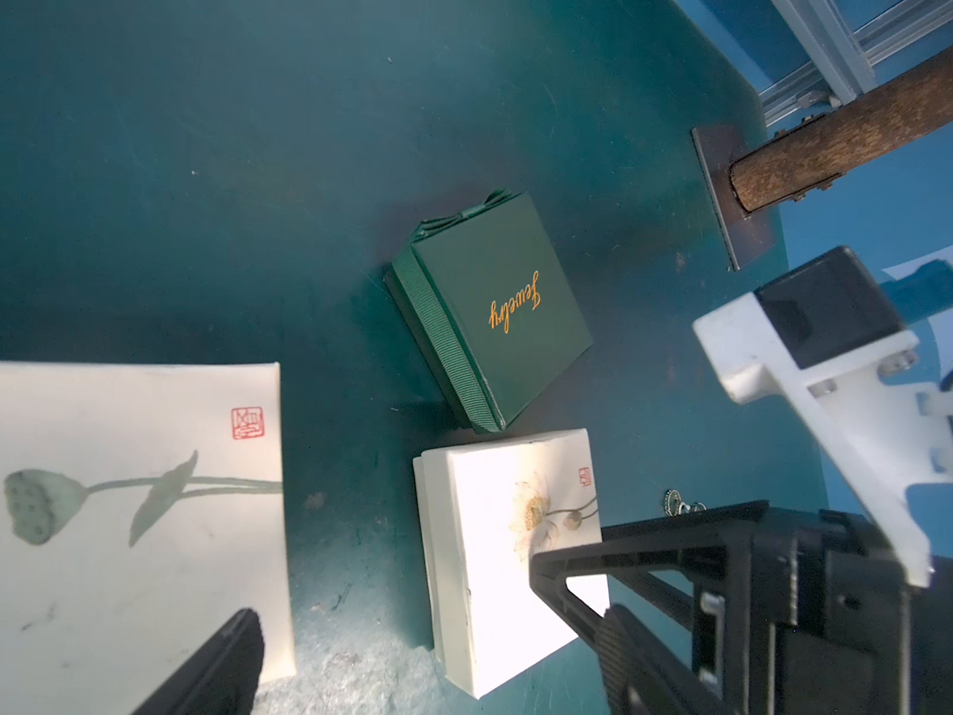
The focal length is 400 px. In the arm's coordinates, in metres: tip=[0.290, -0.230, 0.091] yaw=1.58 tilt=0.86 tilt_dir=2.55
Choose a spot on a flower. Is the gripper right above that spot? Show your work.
Flower: pixel (530, 525)
Where the gripper would land: (324, 550)
Offset right in the picture ≈ 0.076 m
Offset up in the picture ≈ 0.007 m
Picture right, in the arm's axes = (cos(yaw), sin(yaw)) = (cos(1.58), sin(1.58)) = (-0.009, 1.000)
Picture up, in the arm's axes = (-sin(yaw), cos(yaw)) = (-1.000, -0.009)
Move = offset right * picture right + offset up * picture up = 0.076 * (-0.009, 1.000) + 0.007 * (-1.000, -0.009) = (-0.008, 0.076) m
Goal = tip + move = (0.290, -0.230) + (-0.008, 0.076) = (0.282, -0.154) m
Distance to move = sqrt((-0.008)^2 + 0.076^2) = 0.076 m
Lined up (within 0.02 m)? 0.076 >= 0.02, so no
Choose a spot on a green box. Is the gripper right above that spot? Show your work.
Green box: pixel (475, 279)
Where the gripper would land: (324, 550)
Offset right in the picture ≈ 0.049 m
Offset up in the picture ≈ 0.105 m
Picture right, in the arm's axes = (cos(yaw), sin(yaw)) = (cos(1.58), sin(1.58)) = (-0.009, 1.000)
Picture up, in the arm's axes = (-sin(yaw), cos(yaw)) = (-1.000, -0.009)
Move = offset right * picture right + offset up * picture up = 0.049 * (-0.009, 1.000) + 0.105 * (-1.000, -0.009) = (-0.105, 0.048) m
Goal = tip + move = (0.290, -0.230) + (-0.105, 0.048) = (0.185, -0.182) m
Distance to move = sqrt((-0.105)^2 + 0.048^2) = 0.115 m
Lined up (within 0.02 m)? 0.115 >= 0.02, so no
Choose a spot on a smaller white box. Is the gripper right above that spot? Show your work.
Smaller white box: pixel (507, 497)
Where the gripper would land: (324, 550)
Offset right in the picture ≈ 0.062 m
Offset up in the picture ≈ 0.018 m
Picture right, in the arm's axes = (cos(yaw), sin(yaw)) = (cos(1.58), sin(1.58)) = (-0.009, 1.000)
Picture up, in the arm's axes = (-sin(yaw), cos(yaw)) = (-1.000, -0.009)
Move = offset right * picture right + offset up * picture up = 0.062 * (-0.009, 1.000) + 0.018 * (-1.000, -0.009) = (-0.019, 0.062) m
Goal = tip + move = (0.290, -0.230) + (-0.019, 0.062) = (0.271, -0.168) m
Distance to move = sqrt((-0.019)^2 + 0.062^2) = 0.065 m
Lined up (within 0.02 m)? 0.065 >= 0.02, so no
